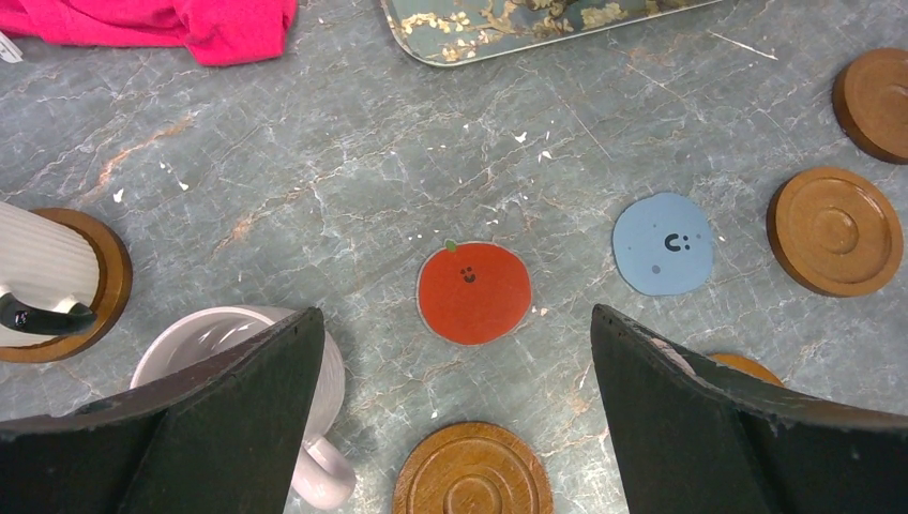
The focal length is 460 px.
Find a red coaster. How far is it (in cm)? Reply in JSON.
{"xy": [474, 293], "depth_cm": 35.0}
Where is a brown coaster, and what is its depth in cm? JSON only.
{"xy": [474, 471], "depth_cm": 31.7}
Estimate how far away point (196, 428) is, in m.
0.08
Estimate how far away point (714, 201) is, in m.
0.38
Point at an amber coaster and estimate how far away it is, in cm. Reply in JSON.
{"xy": [833, 229], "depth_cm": 38.0}
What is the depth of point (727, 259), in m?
0.37
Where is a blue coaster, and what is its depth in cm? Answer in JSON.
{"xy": [663, 235], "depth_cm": 37.1}
